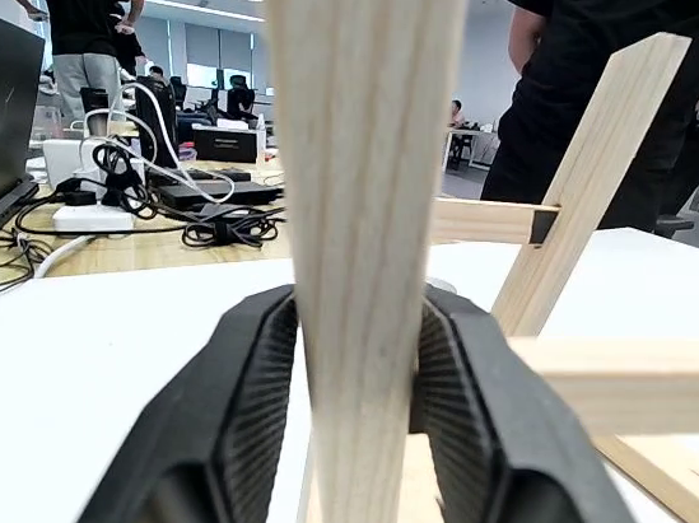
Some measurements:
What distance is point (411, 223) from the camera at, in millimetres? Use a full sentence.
Measured from the camera, point (411, 223) is 65 mm away.
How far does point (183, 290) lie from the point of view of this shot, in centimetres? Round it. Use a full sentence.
The estimated depth of point (183, 290) from the camera is 41 cm.
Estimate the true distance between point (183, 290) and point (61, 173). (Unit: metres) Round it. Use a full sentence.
The estimated distance from point (61, 173) to point (183, 290) is 0.39 m.
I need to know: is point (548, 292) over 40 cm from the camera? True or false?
False.
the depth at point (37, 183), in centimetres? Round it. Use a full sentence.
From the lens, point (37, 183) is about 72 cm away.
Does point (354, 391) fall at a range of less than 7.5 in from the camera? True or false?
True.
